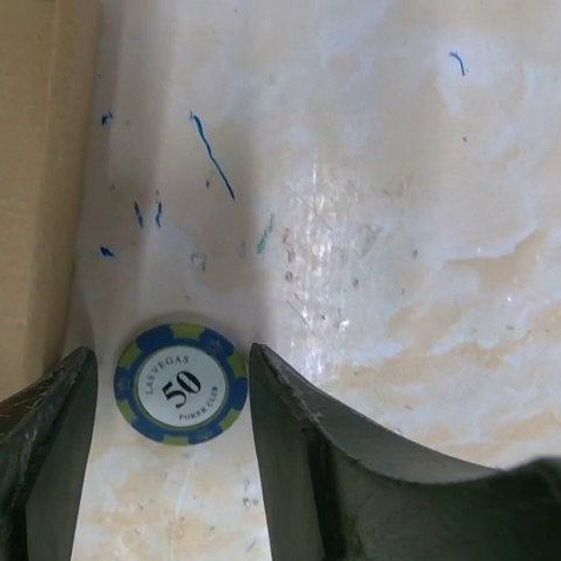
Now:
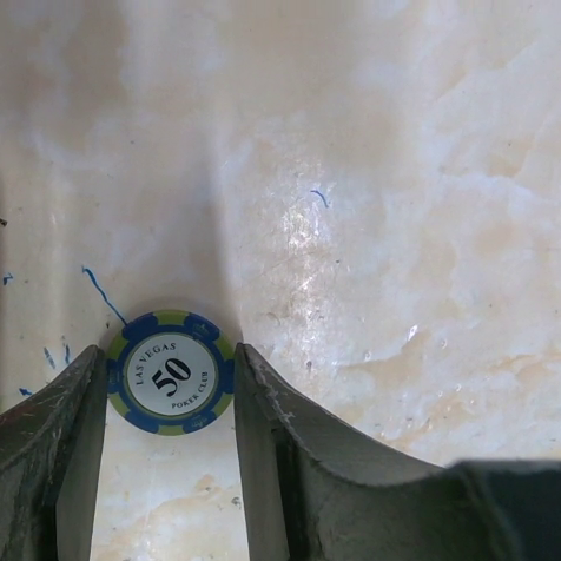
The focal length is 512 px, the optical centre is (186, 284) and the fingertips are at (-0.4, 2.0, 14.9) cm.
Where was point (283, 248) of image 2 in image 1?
[409, 116]
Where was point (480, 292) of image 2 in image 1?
out of view
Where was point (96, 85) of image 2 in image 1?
out of view
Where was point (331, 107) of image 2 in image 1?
out of view
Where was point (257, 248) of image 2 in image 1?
[382, 113]
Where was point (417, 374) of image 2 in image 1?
[526, 278]
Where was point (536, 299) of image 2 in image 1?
out of view
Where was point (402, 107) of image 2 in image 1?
out of view
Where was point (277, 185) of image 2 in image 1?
[415, 43]
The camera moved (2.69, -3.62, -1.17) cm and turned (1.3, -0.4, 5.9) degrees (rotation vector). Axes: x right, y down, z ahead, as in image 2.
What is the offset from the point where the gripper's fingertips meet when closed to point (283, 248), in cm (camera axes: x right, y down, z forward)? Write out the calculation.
In image 1: (409, 116)
Lens distortion: small
Without the rotation = (409, 116) rotated by (-1.3, 0.4, -5.9) degrees = (394, 106)
Parallax in y = 106 - 248 = -142 px
Pixels from centre = 106 - 284 = -178 px
Depth = (focal length · move down - pixels from centre · move ahead) / parallax = (512 · (-3.62) - (-178) · (-1.17)) / (-142) = (-1853.44 - 208.26) / (-142) = -2061.7 / (-142) = 14.5 cm
Right of the camera = (x - centre x) · depth / focal length = (283 - 186) · 14.5 / 512 = 2.7 cm
Down from the camera = (y - centre y) · depth / focal length = (248 - 284) · 14.5 / 512 = -1.0 cm
Offset = (right, down, depth) - fingertips = (2.7, -1.0, 14.5) - (-0.4, 2.0, 14.9) = (3.1, -3.0, -0.4) cm
Would closing now pinch that exact spot? no
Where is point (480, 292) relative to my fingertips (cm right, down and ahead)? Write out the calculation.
In image 1: out of view, so can't triangulate
Depth ≈ 14.9 cm
Right of the camera = (x - centre x) · depth / focal length = (480 - 186) · 14.9 / 512 = 8.6 cm
Down from the camera = (y - centre y) · depth / focal length = (292 - 284) · 14.9 / 512 = 0.2 cm
Offset = (right, down, depth) - fingertips = (8.6, 0.2, 14.9) - (-0.4, 2.0, 14.9) = (9.0, -1.8, 0.0) cm
Would closing now pinch that exact spot? no
